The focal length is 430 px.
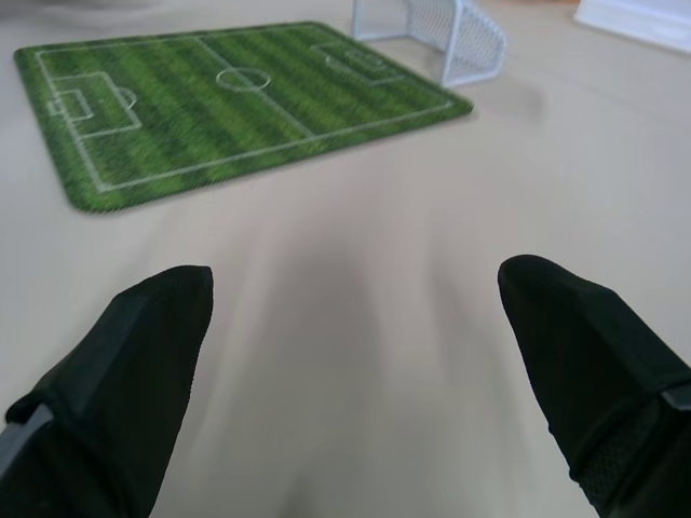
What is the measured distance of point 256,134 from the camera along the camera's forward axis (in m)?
0.229

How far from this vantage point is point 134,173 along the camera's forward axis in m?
0.191

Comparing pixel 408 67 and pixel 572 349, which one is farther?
pixel 408 67

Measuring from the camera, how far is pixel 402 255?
16.6cm

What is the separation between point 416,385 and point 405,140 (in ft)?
0.503

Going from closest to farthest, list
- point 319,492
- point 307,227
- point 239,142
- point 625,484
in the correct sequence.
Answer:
point 625,484 < point 319,492 < point 307,227 < point 239,142

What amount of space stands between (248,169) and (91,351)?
0.492 feet

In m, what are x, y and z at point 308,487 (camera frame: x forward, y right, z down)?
(0.103, -0.008, 0.056)

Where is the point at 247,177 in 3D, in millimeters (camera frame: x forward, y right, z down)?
(198, -43, -37)

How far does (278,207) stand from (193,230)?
0.036 metres

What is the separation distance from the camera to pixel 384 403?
121mm

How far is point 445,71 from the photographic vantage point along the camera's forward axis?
0.292 meters

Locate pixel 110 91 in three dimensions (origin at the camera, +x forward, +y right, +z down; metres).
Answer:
(0.250, -0.135, -0.098)

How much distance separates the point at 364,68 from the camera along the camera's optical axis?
30.7cm

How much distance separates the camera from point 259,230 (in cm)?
17.0

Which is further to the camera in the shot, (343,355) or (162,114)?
(162,114)

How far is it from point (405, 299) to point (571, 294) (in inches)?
3.05

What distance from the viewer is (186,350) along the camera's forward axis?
0.083 m

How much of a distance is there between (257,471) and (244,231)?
92 mm

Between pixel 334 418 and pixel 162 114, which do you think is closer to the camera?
pixel 334 418

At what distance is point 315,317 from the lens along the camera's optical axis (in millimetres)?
141

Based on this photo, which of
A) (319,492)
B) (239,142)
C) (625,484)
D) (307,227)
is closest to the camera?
(625,484)

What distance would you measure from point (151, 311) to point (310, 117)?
0.651 feet
